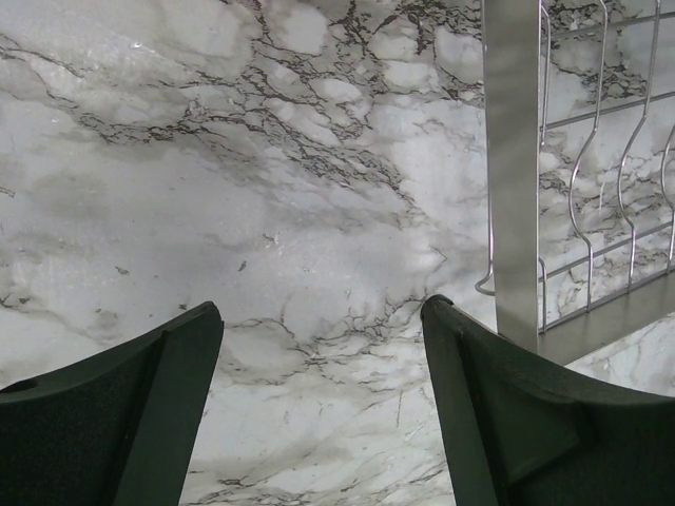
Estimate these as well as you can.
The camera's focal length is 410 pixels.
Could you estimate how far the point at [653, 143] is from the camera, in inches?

~12 inches

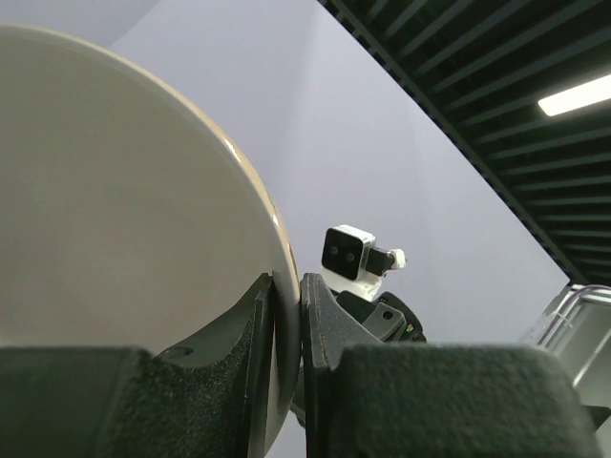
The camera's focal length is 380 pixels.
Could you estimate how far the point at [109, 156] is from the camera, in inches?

~6 inches

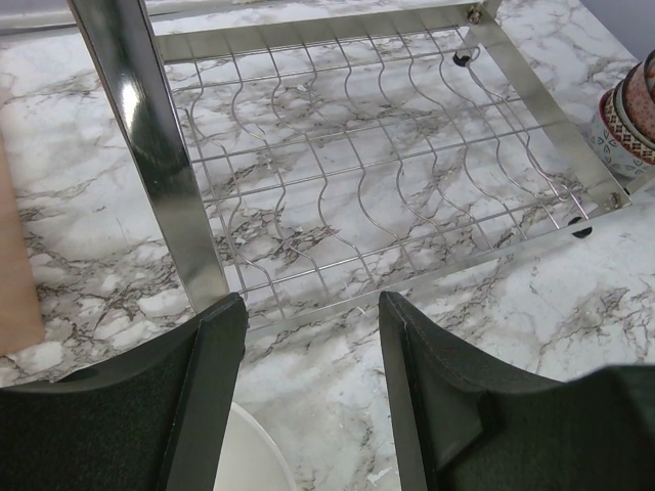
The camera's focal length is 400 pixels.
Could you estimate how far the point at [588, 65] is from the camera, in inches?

~22 inches

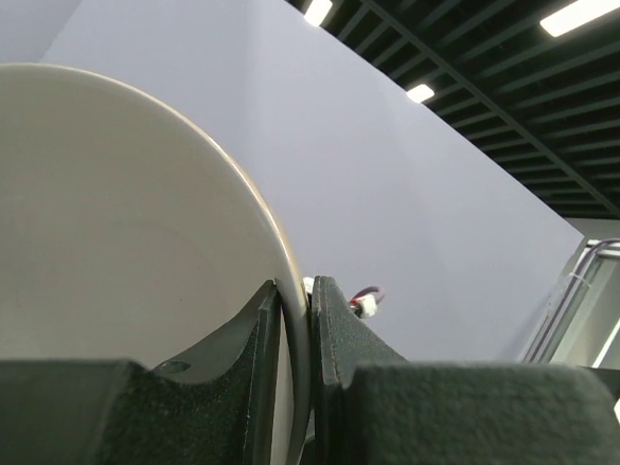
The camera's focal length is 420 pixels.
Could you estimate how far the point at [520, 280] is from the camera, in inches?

~33 inches

